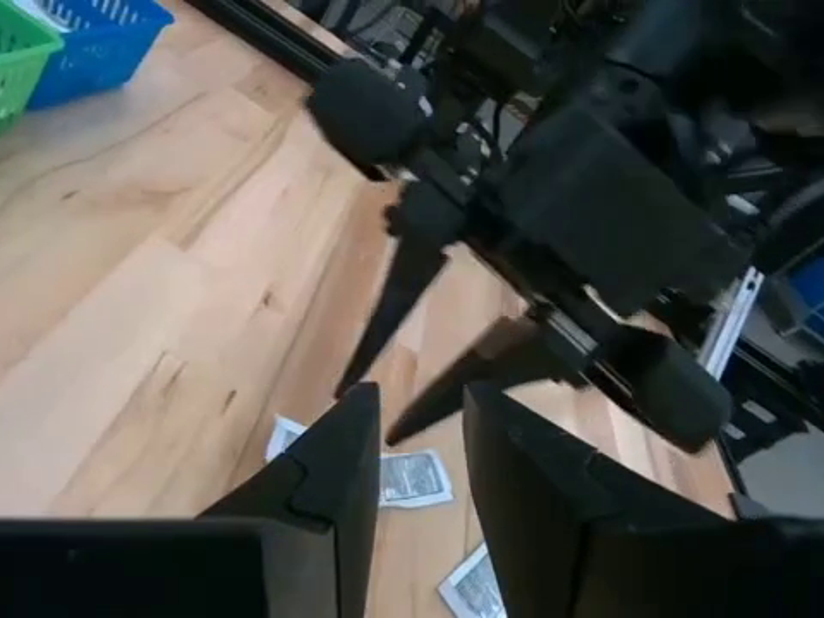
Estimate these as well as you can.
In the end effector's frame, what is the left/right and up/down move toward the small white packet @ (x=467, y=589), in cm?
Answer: 3.4 right, then 15.6 down
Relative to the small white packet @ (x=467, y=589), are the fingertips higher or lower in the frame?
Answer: higher
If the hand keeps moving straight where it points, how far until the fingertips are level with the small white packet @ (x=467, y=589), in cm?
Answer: 10.5
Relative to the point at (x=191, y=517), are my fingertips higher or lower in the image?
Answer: higher
